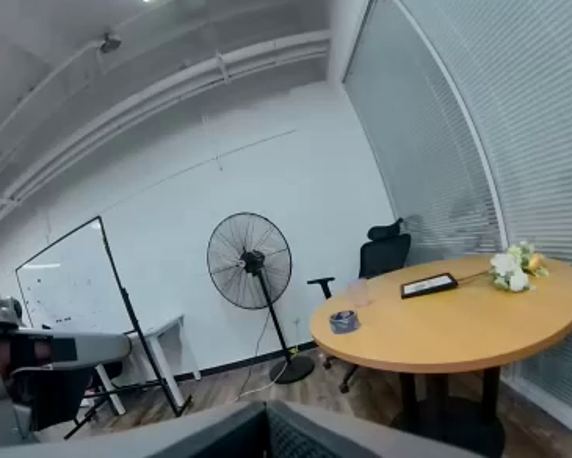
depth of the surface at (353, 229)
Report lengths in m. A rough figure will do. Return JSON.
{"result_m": 2.2}
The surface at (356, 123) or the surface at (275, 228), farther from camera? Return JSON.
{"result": "surface at (356, 123)"}
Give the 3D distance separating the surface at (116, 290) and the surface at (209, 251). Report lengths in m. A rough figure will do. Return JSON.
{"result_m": 0.8}
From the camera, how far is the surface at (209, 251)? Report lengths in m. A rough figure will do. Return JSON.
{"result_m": 1.9}
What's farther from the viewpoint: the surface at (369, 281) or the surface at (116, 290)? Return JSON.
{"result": "surface at (116, 290)"}
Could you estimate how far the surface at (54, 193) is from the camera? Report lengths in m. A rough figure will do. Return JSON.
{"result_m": 2.4}
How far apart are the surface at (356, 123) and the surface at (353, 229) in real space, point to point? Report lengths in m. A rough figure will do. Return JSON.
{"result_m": 1.0}
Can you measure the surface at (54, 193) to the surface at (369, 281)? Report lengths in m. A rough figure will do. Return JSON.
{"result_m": 3.7}
